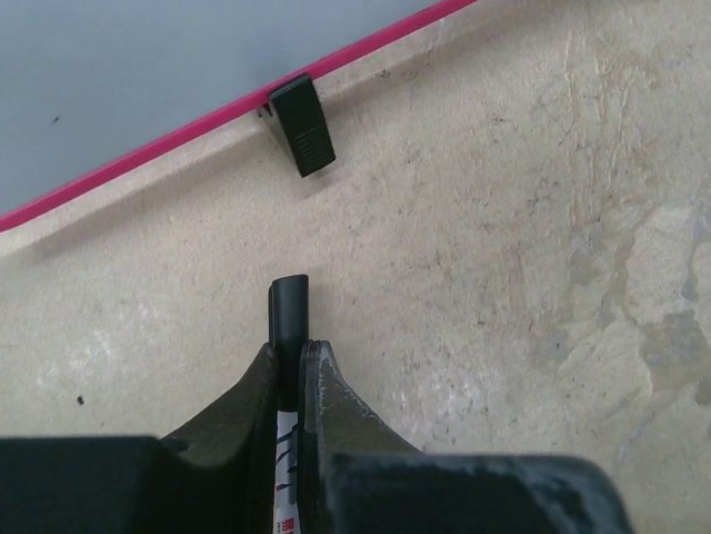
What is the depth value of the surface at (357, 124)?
About 0.165 m.
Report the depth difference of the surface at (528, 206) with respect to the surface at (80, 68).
About 0.066 m.
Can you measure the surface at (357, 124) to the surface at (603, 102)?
About 0.089 m.
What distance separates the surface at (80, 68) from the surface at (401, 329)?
About 0.119 m.
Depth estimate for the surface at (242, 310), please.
About 0.158 m.
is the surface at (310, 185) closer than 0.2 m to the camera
Yes.
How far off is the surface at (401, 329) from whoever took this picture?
About 0.164 m.
